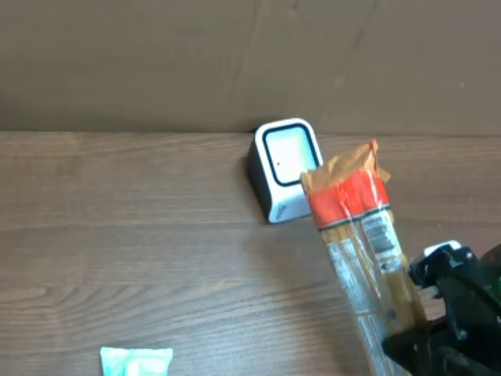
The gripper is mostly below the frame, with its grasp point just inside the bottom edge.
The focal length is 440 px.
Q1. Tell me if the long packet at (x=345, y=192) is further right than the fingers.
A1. yes

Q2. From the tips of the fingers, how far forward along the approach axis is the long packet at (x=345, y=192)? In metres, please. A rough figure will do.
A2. around 0.33 metres

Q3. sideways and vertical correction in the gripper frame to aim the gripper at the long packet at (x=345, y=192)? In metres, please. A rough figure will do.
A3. 0.16 metres right; 0.10 metres down

